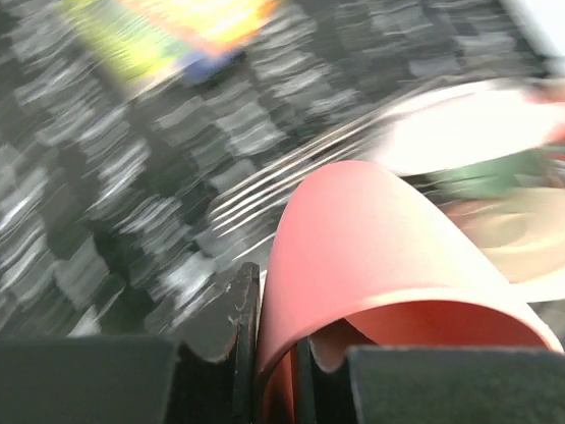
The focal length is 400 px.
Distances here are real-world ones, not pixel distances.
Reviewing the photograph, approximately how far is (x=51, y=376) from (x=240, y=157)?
47.0 cm

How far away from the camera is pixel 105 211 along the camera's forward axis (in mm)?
433

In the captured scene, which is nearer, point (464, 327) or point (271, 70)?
point (464, 327)

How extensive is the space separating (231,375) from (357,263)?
0.129 feet

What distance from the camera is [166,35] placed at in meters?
0.459

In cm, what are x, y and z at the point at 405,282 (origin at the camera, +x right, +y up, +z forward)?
(2.6, -1.5, 8.3)

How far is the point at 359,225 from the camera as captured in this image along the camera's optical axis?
0.110 metres

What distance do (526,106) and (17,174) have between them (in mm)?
529

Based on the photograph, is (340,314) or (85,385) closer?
(85,385)

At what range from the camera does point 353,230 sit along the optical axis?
0.108m

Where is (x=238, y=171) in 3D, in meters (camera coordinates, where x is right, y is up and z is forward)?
(-0.053, 0.049, 0.489)

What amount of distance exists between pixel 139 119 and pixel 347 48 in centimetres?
31.5

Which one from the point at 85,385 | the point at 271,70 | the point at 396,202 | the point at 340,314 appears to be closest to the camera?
the point at 85,385

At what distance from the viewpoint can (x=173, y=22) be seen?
45.3 centimetres

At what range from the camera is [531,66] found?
69.0cm

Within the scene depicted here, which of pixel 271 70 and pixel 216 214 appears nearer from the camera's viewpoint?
pixel 216 214

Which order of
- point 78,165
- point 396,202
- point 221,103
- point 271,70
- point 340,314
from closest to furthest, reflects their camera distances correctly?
point 340,314
point 396,202
point 78,165
point 221,103
point 271,70

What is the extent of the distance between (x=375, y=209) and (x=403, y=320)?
56 mm

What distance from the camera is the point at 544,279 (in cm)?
37.1

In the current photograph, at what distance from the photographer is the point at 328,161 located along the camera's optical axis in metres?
0.526

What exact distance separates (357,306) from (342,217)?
4.0 cm

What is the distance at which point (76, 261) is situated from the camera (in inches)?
16.24

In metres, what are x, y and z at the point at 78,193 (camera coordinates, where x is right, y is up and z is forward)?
(-0.221, 0.020, 0.430)
